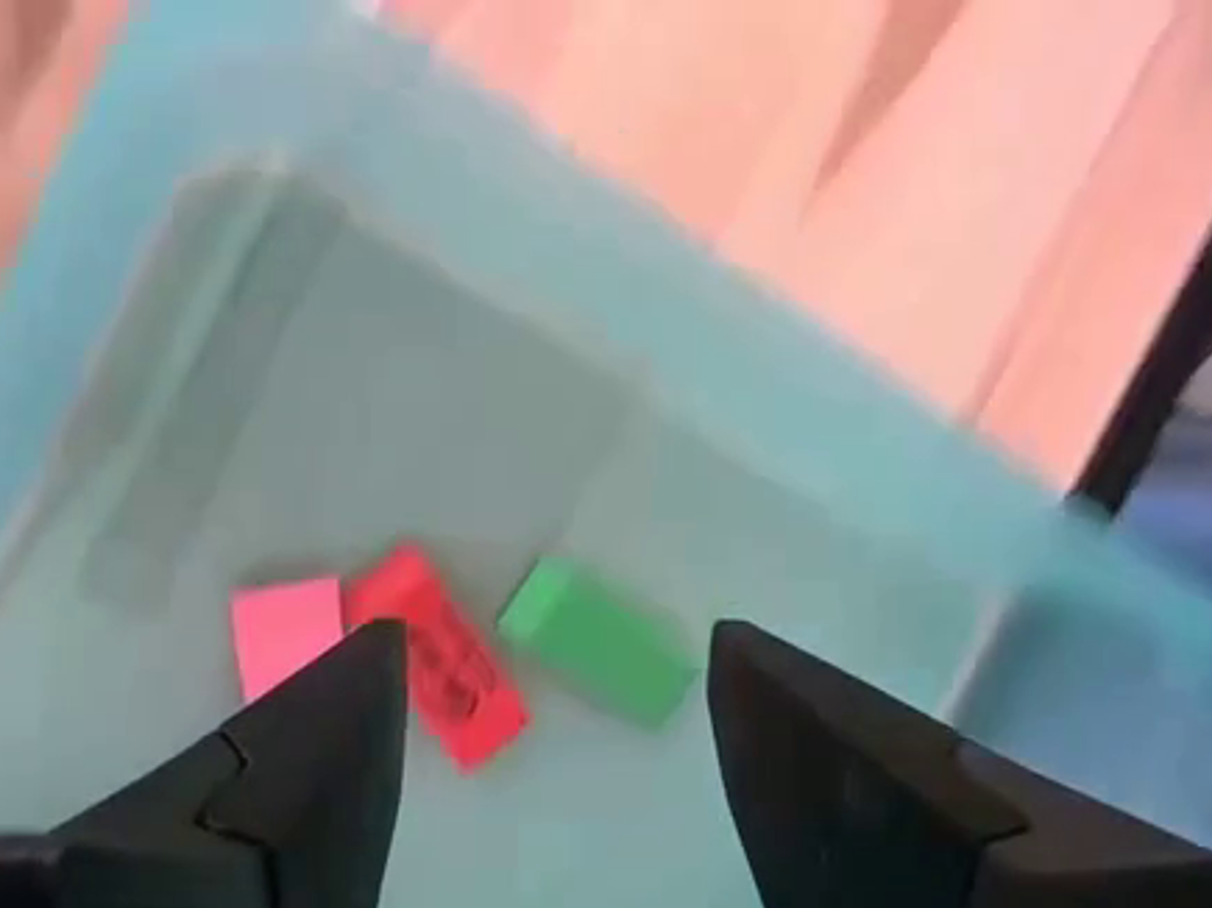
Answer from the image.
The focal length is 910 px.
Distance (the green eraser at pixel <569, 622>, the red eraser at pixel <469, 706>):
3 cm.
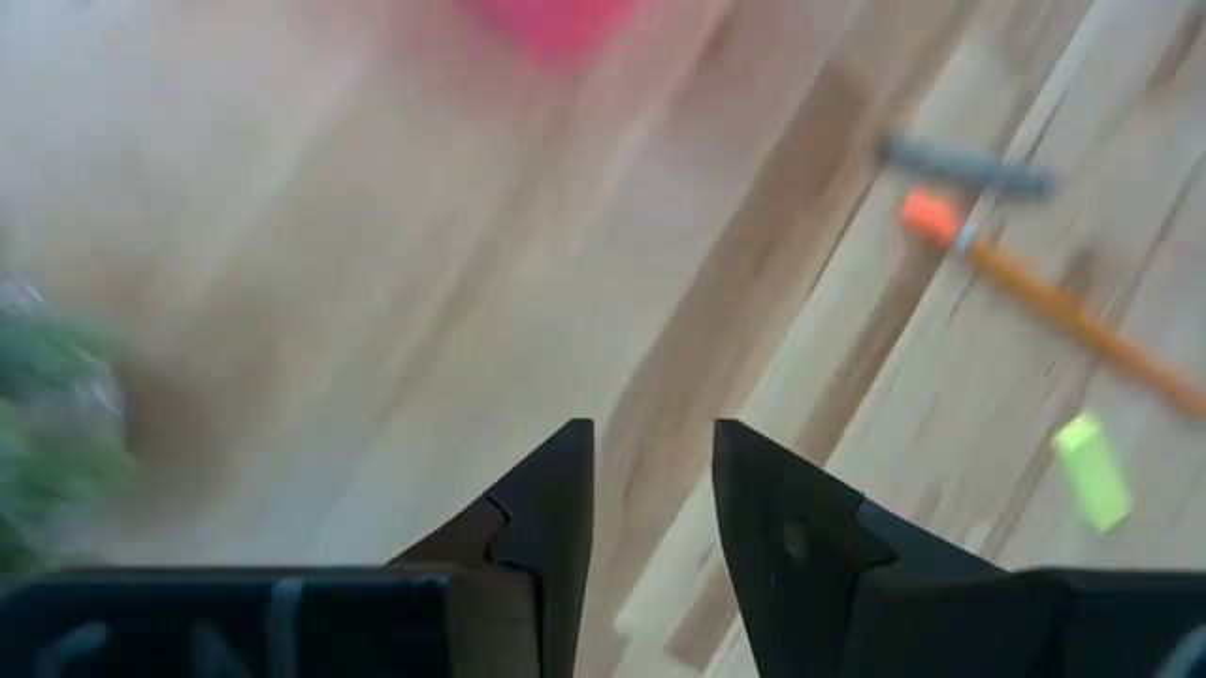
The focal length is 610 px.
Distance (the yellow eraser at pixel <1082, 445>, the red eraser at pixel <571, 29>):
28 cm.
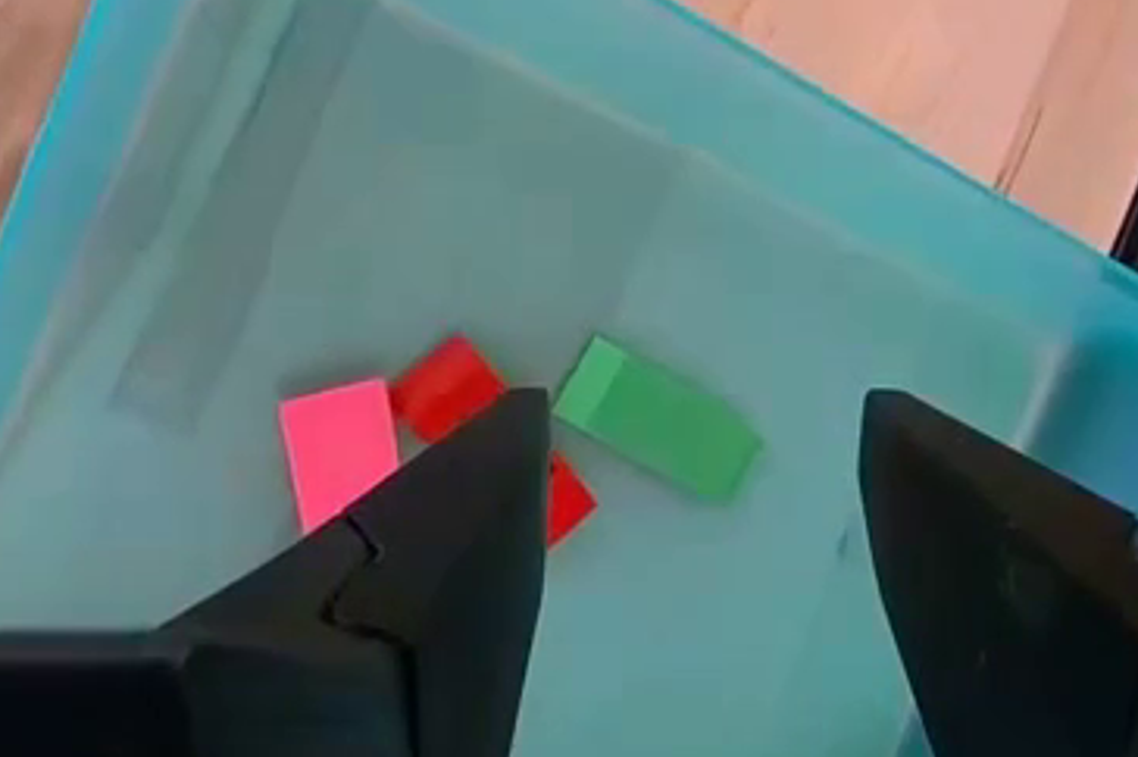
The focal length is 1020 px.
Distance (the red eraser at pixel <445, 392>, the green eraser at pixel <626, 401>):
4 cm.
